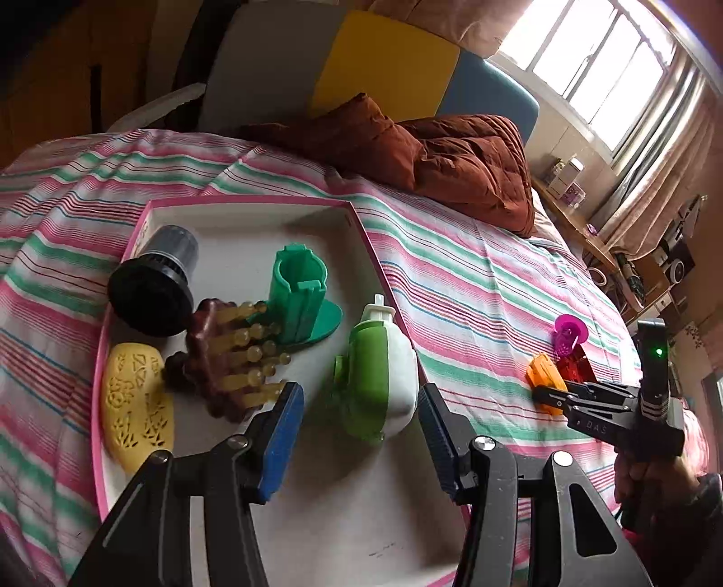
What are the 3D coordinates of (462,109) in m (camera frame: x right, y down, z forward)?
(0.338, -0.675, 0.673)

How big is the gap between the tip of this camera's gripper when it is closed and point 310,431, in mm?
49

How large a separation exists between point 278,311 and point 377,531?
0.464 ft

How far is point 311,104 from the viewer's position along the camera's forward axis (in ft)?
2.191

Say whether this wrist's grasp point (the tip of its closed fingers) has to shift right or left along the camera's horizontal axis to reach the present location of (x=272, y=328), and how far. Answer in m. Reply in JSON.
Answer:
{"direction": "left", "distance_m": 0.048}

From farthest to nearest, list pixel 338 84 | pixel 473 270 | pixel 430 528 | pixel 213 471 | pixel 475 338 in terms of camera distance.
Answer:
1. pixel 338 84
2. pixel 473 270
3. pixel 475 338
4. pixel 430 528
5. pixel 213 471

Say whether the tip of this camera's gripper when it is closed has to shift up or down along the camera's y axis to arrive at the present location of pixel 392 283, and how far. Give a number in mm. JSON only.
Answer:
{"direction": "up", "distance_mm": 62}

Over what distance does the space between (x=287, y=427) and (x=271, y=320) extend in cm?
7.5

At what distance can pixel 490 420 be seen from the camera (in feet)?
0.669

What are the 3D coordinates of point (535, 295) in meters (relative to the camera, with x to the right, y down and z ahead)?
(0.266, -0.030, 0.358)

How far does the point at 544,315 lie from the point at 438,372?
252 mm

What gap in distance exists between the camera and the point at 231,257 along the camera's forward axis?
0.202 meters

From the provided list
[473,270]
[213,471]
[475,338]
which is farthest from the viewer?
[473,270]

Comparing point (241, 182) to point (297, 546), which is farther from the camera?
point (241, 182)

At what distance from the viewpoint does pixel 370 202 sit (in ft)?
0.984

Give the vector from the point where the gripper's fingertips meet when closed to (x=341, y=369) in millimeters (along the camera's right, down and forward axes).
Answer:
(-9, -6, 15)

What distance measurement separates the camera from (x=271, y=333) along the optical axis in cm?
15.3

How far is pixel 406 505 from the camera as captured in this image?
0.141 m

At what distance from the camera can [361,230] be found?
0.751ft

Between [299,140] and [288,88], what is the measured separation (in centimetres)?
57.3

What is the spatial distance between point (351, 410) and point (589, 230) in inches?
54.96

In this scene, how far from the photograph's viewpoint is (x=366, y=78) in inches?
24.01

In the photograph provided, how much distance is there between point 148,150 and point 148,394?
37.0 cm

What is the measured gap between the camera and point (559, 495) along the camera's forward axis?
0.046 meters

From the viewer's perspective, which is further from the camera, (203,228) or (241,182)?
(241,182)

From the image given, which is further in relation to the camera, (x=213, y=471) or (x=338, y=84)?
(x=338, y=84)

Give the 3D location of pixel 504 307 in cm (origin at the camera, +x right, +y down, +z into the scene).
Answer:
(17.8, -1.0, 30.6)
